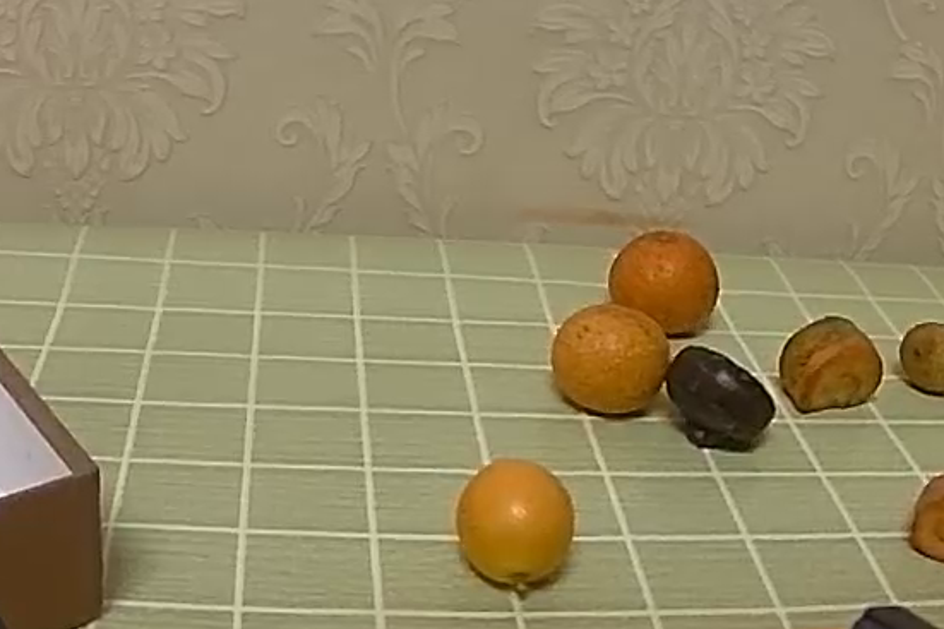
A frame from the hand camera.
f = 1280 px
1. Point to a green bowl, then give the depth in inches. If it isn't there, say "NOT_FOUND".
NOT_FOUND
2. 0.75 inches wide hole, the lone orange pass or not
Return a boolean. If it isn't there, say "NOT_FOUND".
False
